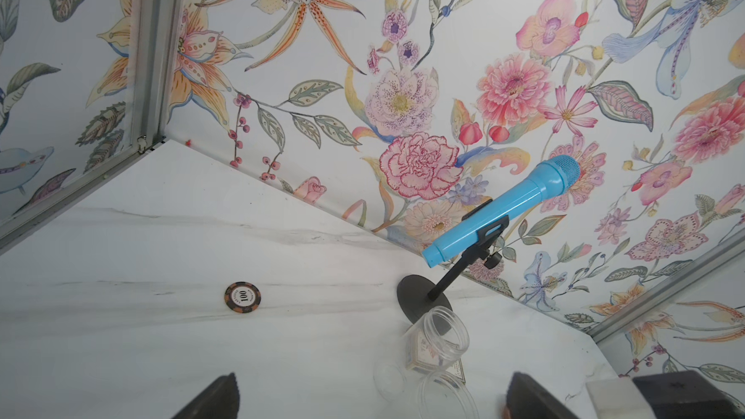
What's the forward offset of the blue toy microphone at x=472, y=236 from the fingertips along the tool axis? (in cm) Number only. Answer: 26.4
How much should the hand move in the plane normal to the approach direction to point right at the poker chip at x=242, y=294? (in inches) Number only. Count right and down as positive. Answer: -6.2, 5.0
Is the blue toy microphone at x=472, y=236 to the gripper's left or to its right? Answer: right
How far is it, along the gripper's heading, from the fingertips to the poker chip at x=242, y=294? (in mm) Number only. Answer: 206
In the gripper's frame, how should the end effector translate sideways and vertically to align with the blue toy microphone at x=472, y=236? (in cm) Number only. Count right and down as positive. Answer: 12.8, 8.4
